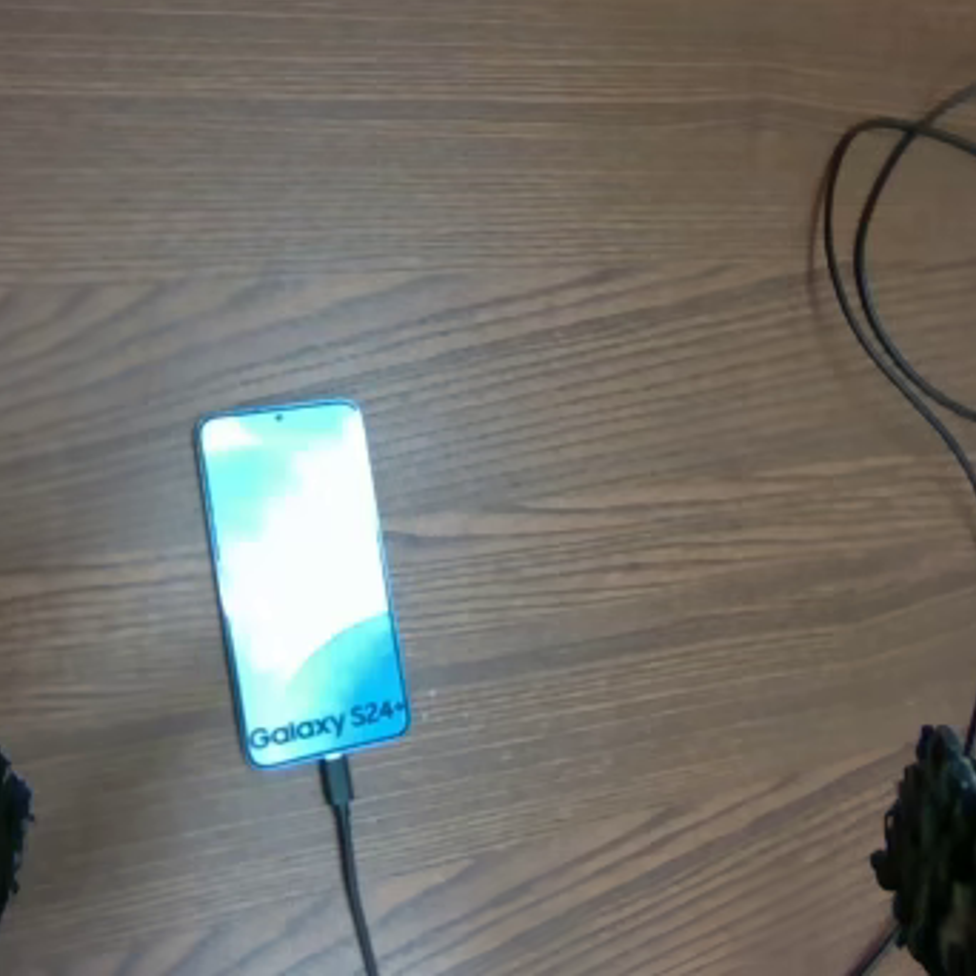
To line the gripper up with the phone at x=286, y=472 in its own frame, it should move 8.4cm left and 11.8cm down.
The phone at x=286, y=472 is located 34.0cm from the end effector's fingertips.
